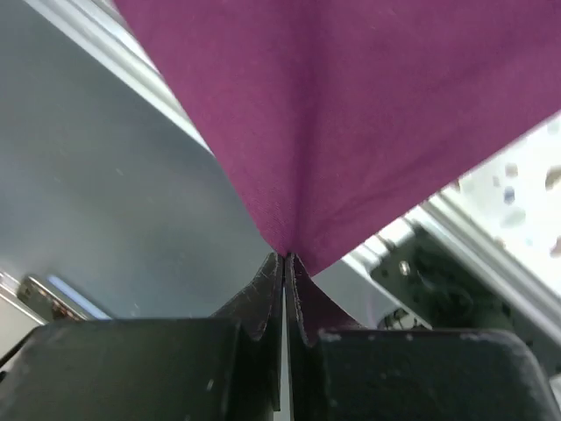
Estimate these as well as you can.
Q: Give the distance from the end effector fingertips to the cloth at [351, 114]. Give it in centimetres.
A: 13.5
